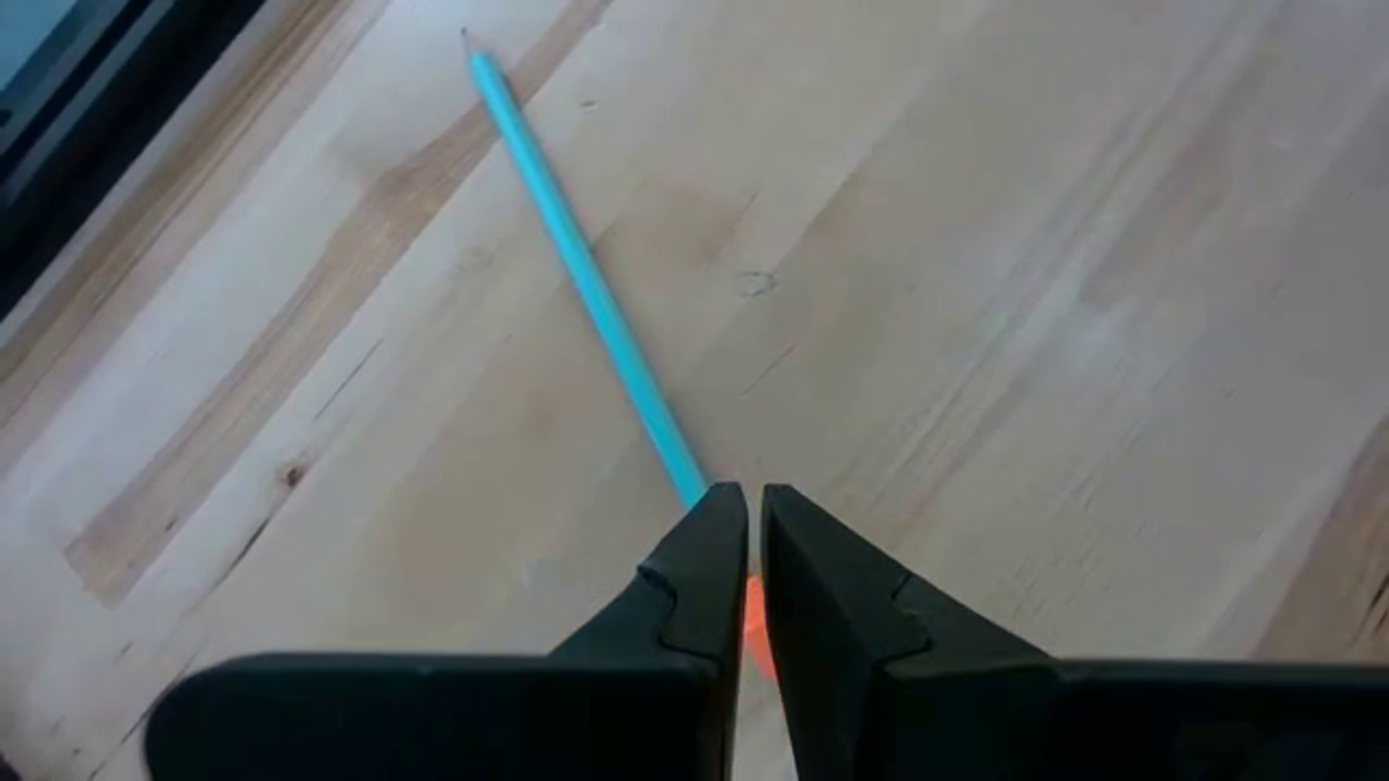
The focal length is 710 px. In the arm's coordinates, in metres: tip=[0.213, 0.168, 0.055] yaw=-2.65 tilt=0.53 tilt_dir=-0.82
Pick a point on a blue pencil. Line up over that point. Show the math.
Blue pencil: pixel (571, 246)
Where the gripper would land: (782, 516)
Gap right in the image: about -0.053 m
Gap up in the image: about 0.070 m
Image right, in the arm's axes = (cos(yaw), sin(yaw)) = (cos(-2.65), sin(-2.65)) = (-0.882, -0.472)
Image up, in the arm's axes = (-sin(yaw), cos(yaw)) = (0.472, -0.882)
Move = gap right * image right + gap up * image up = -0.053 * (-0.882, -0.472) + 0.070 * (0.472, -0.882) = (0.080, -0.037) m
New position = tip + move = (0.213, 0.168) + (0.080, -0.037) = (0.293, 0.131) m
Distance to move = sqrt(0.080^2 + (-0.037)^2) = 0.088 m
Lined up before moving (within 0.02 m)? 0.088 >= 0.02, so no
